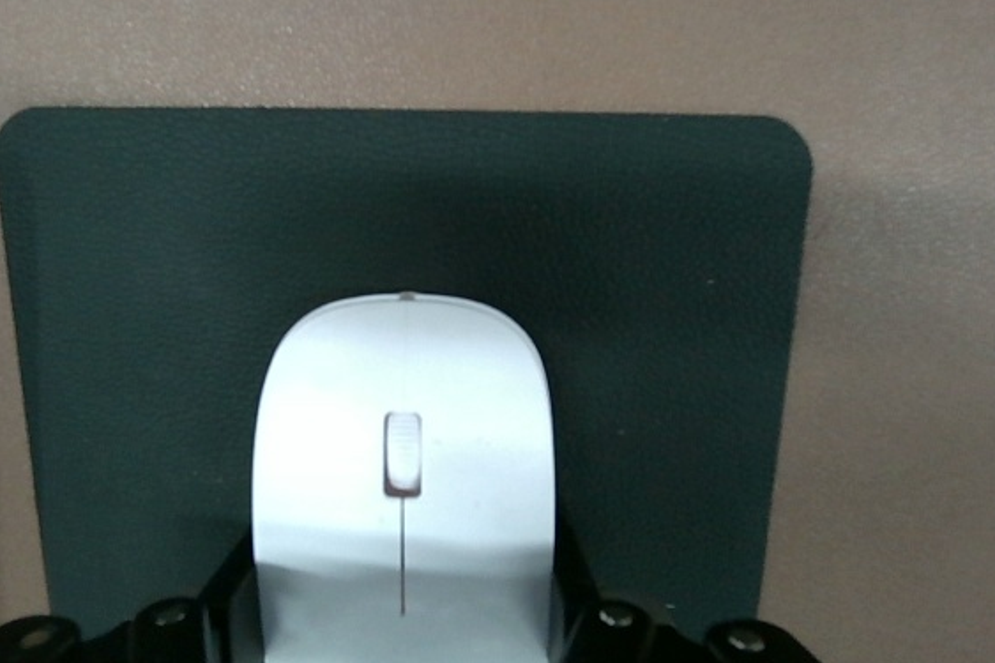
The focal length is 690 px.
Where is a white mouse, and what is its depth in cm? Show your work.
Pixel: (403, 455)
Edges: (253, 513), (554, 513)
Apparent span = 554 - 253 = 301 px
Physical span ~ 5.8 cm
Distance from the camera = focal length * physical span / apparent span = 690 * 5.8 / 301 = 13.3 cm
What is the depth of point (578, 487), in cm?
14.7
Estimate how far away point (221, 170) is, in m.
0.134
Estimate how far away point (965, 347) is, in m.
0.141
